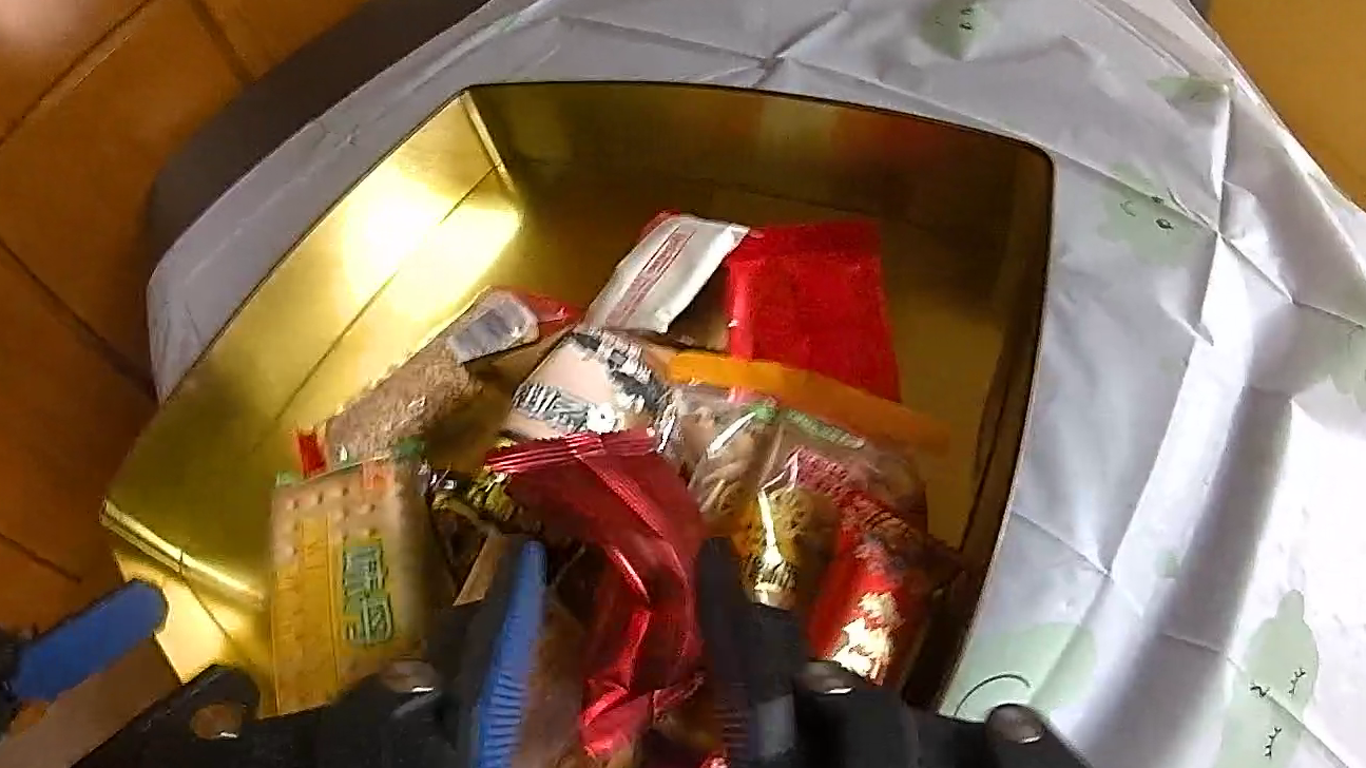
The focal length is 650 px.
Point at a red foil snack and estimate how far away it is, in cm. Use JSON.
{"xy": [802, 288], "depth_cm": 21.0}
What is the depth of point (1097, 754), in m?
0.117
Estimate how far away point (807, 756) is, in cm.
6.9
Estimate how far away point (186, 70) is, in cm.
59.6
